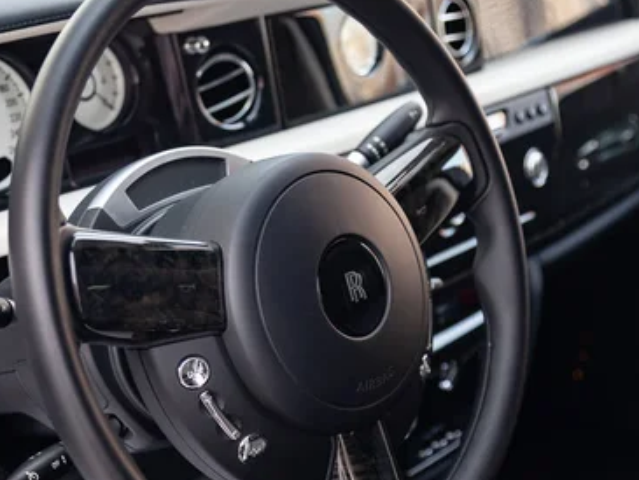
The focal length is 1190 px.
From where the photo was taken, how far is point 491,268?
1.05m

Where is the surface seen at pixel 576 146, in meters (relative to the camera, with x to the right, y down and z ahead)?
(0.35, -0.13, 1.63)

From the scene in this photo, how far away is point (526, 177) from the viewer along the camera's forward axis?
5.06 ft

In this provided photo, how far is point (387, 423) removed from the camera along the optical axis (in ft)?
3.01

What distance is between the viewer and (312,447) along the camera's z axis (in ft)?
2.77

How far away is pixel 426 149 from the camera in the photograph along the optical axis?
100cm

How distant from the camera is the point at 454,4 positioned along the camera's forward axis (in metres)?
1.49

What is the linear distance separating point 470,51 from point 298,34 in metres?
0.33

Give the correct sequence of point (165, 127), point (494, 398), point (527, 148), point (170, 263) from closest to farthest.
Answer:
point (170, 263)
point (494, 398)
point (165, 127)
point (527, 148)

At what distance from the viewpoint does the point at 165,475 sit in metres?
1.06

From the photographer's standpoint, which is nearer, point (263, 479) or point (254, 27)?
point (263, 479)

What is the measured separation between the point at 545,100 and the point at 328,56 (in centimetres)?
37

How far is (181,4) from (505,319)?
42cm

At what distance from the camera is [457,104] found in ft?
3.34

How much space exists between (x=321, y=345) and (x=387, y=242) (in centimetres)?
11

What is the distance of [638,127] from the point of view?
1.76 metres

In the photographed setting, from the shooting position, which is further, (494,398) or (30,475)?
(494,398)

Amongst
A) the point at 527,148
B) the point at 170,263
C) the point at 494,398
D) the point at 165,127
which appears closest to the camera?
the point at 170,263

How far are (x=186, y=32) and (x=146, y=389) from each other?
462mm

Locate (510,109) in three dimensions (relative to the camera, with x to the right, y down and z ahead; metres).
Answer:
(0.24, -0.16, 1.50)

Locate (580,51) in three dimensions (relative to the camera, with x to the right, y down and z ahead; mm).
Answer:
(358, -258, 1629)

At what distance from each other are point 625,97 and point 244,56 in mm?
711

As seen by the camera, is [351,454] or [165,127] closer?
[351,454]
